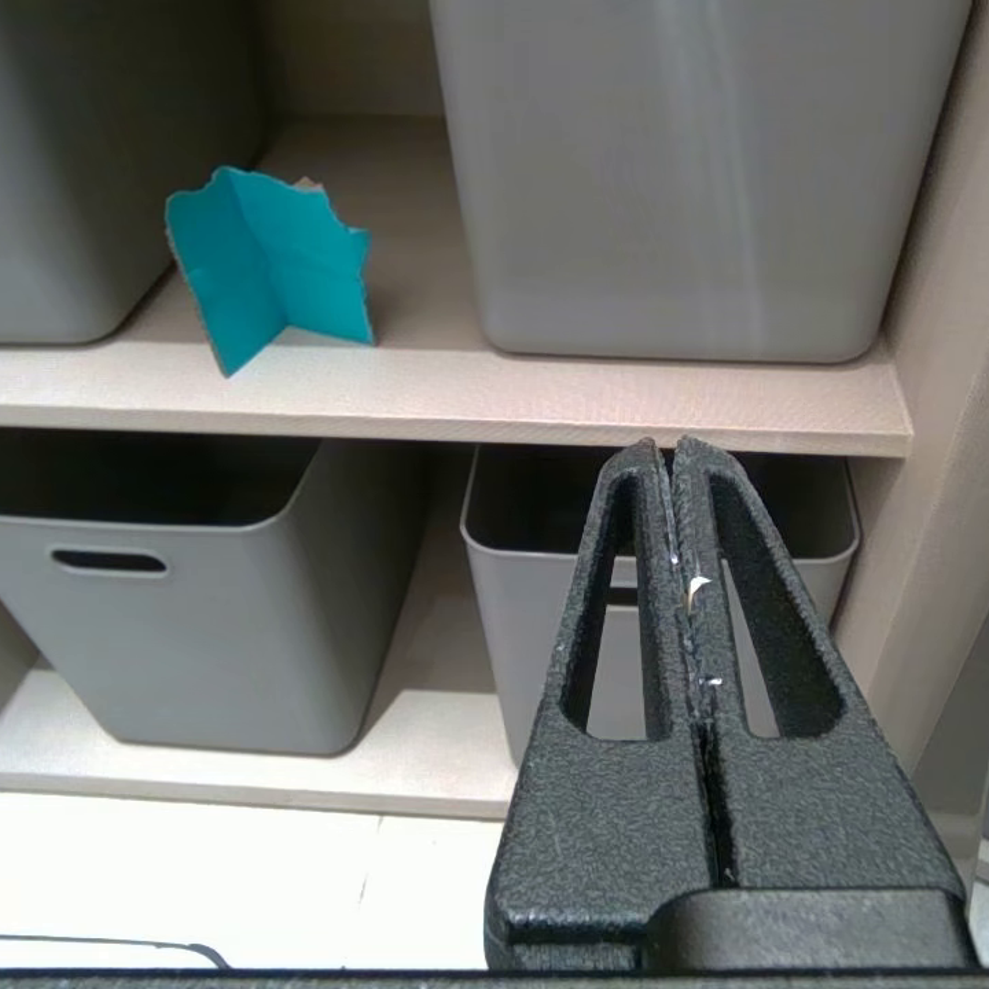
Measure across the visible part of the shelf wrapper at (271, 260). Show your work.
Real span ≈ 9.8 cm
Opposite edges: (186, 280), (366, 239)
Span in the image = √((366 − 186)² + (280 − 239)²) = 185 px
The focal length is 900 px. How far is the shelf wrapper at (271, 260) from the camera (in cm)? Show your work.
Depth = focal length × real span ÷ span in the image = 900 × 9.8 ÷ 185 = 47.7 cm
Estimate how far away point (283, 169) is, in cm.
71.2
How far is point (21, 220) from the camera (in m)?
0.475
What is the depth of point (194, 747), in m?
0.785
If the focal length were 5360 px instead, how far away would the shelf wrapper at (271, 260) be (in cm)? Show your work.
Depth = focal length × real span ÷ span in the image = 5360 × 9.8 ÷ 185 = 283.9 cm
